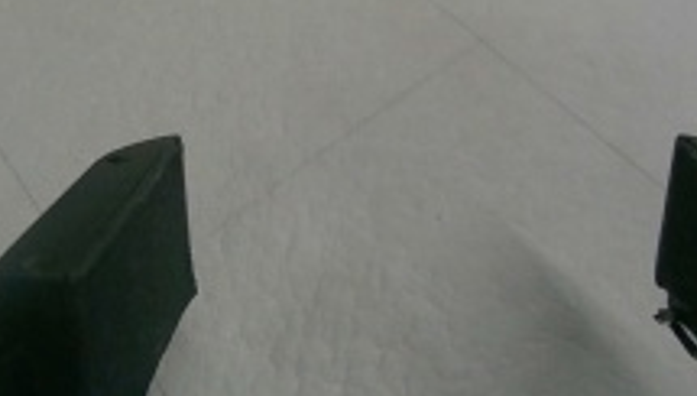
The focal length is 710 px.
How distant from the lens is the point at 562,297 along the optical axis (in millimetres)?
124

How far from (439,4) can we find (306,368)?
0.282 feet

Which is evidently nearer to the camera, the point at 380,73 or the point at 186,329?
the point at 186,329

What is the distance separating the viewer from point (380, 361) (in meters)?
0.119

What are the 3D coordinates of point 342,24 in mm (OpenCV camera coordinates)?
(-1, -39, 154)

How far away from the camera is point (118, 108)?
0.468 ft

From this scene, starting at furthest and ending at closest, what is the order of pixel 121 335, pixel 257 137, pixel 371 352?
1. pixel 257 137
2. pixel 371 352
3. pixel 121 335

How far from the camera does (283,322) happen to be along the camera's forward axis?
122 millimetres

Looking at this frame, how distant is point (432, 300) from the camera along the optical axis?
0.124m

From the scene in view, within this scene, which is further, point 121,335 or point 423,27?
point 423,27

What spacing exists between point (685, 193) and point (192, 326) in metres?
0.079

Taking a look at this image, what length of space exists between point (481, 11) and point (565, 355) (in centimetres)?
7.8

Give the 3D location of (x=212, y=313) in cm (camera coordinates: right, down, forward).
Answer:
(-2.3, 1.9, 12.2)

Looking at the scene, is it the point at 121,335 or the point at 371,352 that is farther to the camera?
the point at 371,352

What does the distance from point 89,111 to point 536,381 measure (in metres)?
0.099

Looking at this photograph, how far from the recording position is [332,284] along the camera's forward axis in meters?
0.125

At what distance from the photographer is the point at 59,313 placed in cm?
6.5

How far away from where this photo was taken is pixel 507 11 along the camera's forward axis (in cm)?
15.6

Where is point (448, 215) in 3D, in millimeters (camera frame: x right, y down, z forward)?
(19, 3, 132)

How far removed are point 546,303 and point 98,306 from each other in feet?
0.264

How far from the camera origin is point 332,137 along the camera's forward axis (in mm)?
140

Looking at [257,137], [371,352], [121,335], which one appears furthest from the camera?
[257,137]
